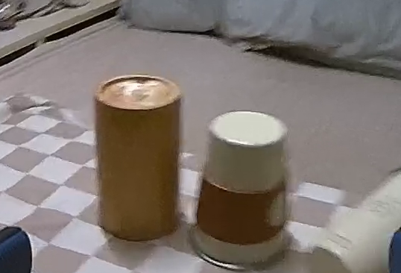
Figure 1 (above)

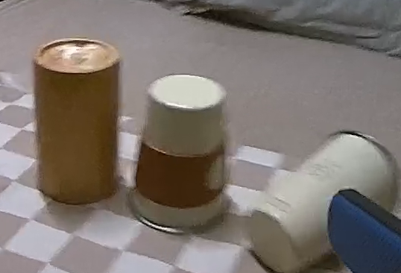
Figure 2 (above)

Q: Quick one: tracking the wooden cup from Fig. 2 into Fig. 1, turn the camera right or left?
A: right
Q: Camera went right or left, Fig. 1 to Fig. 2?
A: right
